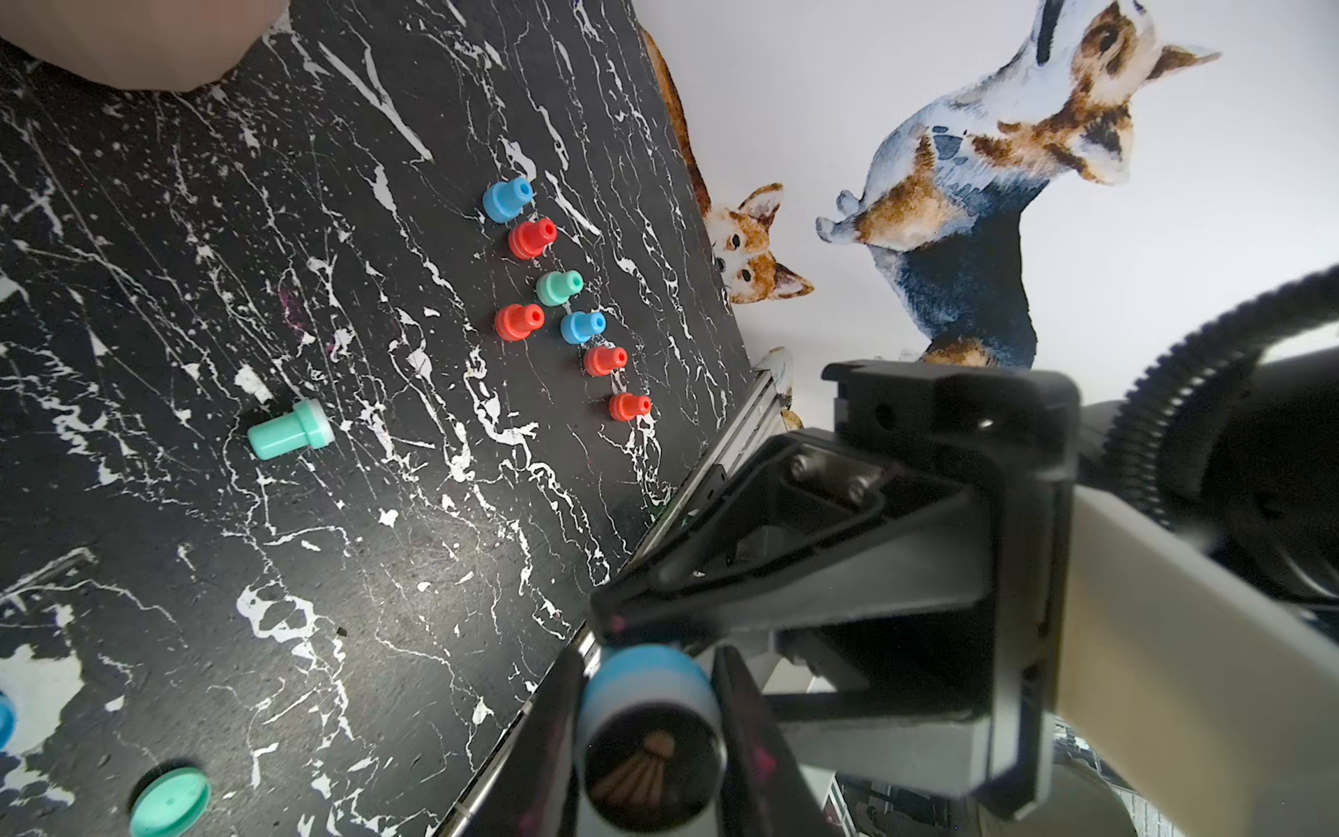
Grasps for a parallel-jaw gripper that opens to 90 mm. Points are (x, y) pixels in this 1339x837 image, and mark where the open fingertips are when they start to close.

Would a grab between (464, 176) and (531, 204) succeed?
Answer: Yes

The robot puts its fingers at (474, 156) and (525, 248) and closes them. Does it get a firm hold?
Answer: No

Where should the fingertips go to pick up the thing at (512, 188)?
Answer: [[467, 184], [529, 206]]

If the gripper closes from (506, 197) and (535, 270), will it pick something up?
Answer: No

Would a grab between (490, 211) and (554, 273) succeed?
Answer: No

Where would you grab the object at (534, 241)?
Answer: [[515, 270], [536, 216]]

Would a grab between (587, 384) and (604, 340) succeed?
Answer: Yes

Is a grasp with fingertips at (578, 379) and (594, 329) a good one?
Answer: No

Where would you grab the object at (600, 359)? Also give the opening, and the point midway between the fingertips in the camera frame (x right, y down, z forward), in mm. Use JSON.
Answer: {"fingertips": [[591, 338], [600, 387]], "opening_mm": 44, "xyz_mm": [-56, -41, 442]}

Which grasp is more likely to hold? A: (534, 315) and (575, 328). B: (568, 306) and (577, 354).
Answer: B

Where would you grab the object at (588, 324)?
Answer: [[570, 354], [582, 308]]

